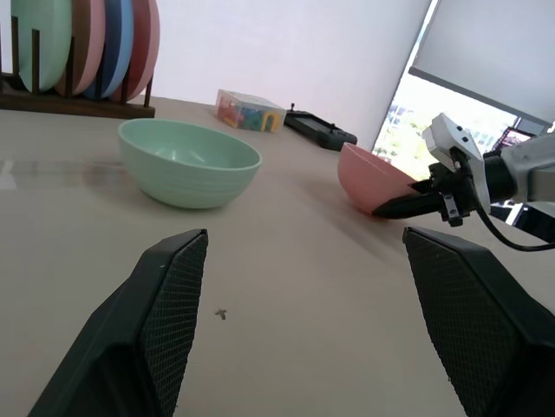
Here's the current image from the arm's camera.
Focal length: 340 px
- pixel (28, 22) depth value: 41.9 cm
- true distance pixel (16, 65) to pixel (25, 56): 2.2 cm
- more remote of pixel (16, 65) and pixel (225, 327): pixel (16, 65)
- sensor-to-pixel (25, 56) distance: 43.3 cm
- camera-nearest of pixel (311, 294) and pixel (366, 246): pixel (311, 294)
